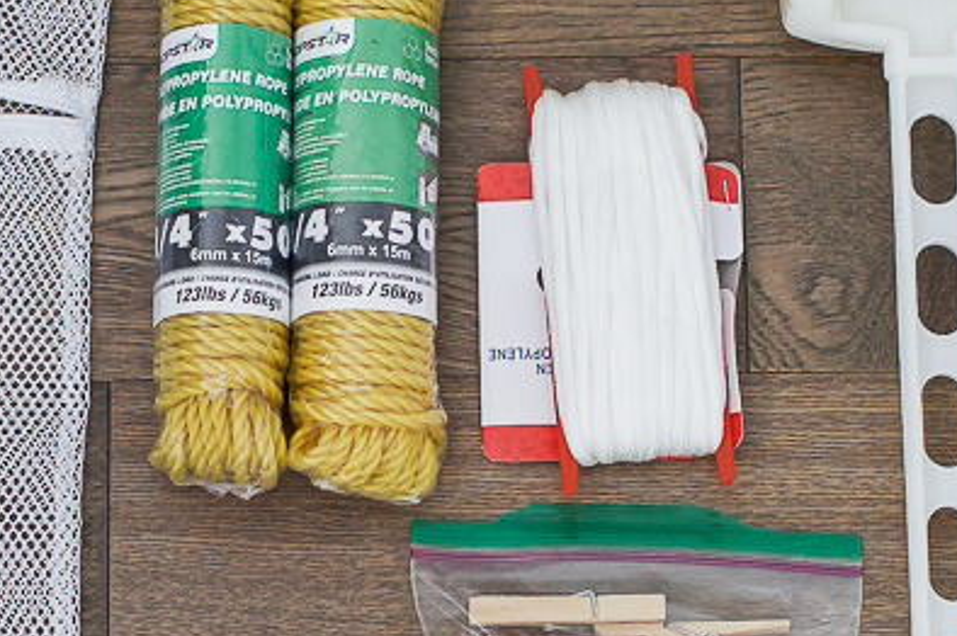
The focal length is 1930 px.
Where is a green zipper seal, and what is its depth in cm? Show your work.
Location: (637, 530)
Edge pixels: (414, 525), (856, 540)
Span in the image = √((856 − 414)² + (540 − 525)²) = 442 px
Actual span ≈ 16.5 cm
Depth = focal length × actual span ÷ span in the image = 1930 × 16.5 ÷ 442 = 72.0 cm
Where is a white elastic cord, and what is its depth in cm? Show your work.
Location: (630, 270)
Edge pixels: (608, 81), (649, 460)
Span in the image = √((649 − 608)² + (460 − 81)²) = 381 px
Actual span ≈ 13.7 cm
Depth = focal length × actual span ÷ span in the image = 1930 × 13.7 ÷ 381 = 69.4 cm
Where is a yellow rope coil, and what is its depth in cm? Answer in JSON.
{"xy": [224, 343], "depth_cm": 68.8}
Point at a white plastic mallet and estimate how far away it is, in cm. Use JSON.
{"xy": [933, 47], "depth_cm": 72.9}
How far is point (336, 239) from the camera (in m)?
0.69
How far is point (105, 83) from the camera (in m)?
0.75
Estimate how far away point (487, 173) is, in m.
0.74
